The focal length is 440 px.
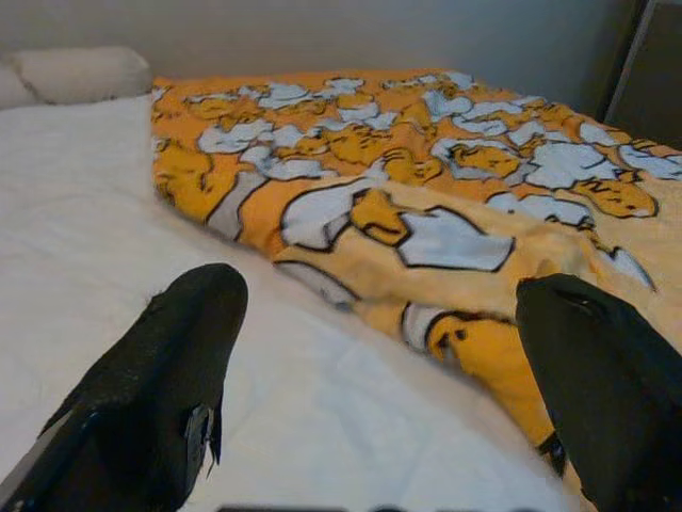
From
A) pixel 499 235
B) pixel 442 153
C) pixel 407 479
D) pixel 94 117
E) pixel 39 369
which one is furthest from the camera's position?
pixel 94 117

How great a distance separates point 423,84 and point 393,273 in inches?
34.79

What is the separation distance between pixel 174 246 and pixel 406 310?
0.288 metres

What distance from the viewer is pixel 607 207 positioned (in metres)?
0.570

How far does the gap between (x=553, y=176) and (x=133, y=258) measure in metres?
0.586

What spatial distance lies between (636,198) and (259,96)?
0.771m

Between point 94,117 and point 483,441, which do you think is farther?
point 94,117

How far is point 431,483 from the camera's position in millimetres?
284

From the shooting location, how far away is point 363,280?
0.383 metres

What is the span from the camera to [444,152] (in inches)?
28.84

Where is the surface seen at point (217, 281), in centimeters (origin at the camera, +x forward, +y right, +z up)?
(8.9, -2.7, -0.5)

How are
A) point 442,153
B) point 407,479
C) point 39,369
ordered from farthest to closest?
point 442,153 > point 39,369 > point 407,479

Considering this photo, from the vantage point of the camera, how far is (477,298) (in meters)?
0.355

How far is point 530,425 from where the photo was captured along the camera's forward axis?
29.6 centimetres

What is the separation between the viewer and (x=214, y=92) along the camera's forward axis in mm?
995

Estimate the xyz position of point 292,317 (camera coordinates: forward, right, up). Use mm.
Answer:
(406, -52, -56)

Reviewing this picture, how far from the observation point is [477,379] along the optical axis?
343mm

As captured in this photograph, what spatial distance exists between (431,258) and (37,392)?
0.333m

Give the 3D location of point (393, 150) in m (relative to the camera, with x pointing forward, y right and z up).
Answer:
(0.686, 0.073, 0.168)

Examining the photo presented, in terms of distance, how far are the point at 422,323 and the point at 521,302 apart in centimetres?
25.8

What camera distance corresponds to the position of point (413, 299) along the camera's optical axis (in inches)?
14.33

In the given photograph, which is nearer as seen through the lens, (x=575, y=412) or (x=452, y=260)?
(x=575, y=412)

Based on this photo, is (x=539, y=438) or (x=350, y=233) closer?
(x=539, y=438)
